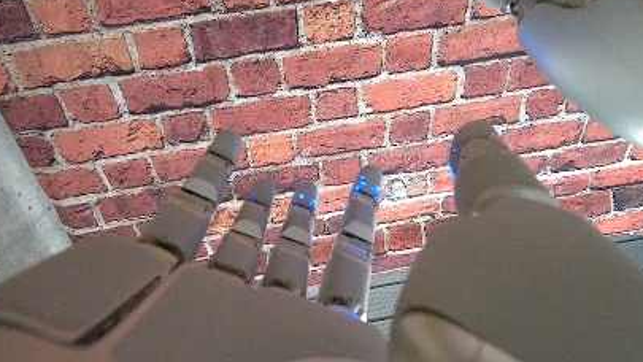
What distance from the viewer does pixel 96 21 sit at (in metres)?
0.580

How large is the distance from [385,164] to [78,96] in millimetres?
595

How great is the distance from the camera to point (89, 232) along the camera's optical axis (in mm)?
765

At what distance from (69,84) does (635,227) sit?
53.17 inches

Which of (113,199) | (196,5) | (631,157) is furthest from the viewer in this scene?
(631,157)

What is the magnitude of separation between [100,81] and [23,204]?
0.306 metres

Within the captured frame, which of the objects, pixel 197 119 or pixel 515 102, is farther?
pixel 515 102

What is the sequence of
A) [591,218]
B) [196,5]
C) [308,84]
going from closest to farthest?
1. [196,5]
2. [308,84]
3. [591,218]

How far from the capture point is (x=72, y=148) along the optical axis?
2.201ft

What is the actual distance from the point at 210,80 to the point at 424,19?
0.391 m

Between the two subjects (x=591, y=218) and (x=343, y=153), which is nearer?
(x=343, y=153)

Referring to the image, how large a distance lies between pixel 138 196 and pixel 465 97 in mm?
695

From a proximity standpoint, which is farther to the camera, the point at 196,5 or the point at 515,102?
the point at 515,102

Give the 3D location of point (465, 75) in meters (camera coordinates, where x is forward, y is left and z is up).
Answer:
(0.695, -0.275, 0.184)

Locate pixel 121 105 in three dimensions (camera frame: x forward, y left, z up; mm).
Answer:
(646, 366, 125)

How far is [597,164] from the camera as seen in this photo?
2.742ft

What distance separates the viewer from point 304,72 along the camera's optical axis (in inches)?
25.74

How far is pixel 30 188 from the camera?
69.6cm

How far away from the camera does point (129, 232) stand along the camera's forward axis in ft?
2.549

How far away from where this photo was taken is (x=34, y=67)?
0.598 m

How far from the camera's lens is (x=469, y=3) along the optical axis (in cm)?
63.6

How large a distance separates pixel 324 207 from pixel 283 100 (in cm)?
24.6

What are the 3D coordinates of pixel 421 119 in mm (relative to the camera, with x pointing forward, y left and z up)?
(726, -201, 112)
